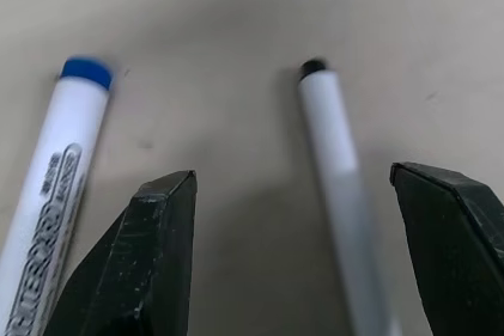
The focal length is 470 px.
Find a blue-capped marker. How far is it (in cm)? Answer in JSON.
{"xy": [35, 221], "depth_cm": 11.9}
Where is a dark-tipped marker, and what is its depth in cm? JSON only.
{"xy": [345, 202], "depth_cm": 11.7}
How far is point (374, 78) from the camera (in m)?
0.134
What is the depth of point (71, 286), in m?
0.065
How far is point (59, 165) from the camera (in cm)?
12.5
